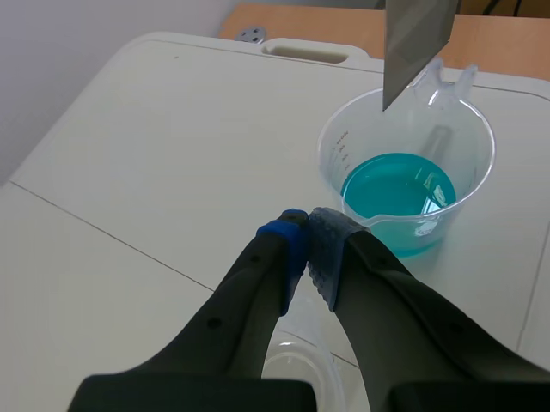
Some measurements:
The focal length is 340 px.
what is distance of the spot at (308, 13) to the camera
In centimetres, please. 65
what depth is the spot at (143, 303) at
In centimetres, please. 29
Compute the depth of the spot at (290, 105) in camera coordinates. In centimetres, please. 34
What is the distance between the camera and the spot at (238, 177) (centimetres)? 32
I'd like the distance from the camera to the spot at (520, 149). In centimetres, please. 25
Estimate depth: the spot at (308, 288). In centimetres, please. 25
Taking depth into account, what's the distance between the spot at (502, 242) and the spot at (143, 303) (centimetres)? 28
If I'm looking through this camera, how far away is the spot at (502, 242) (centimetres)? 23
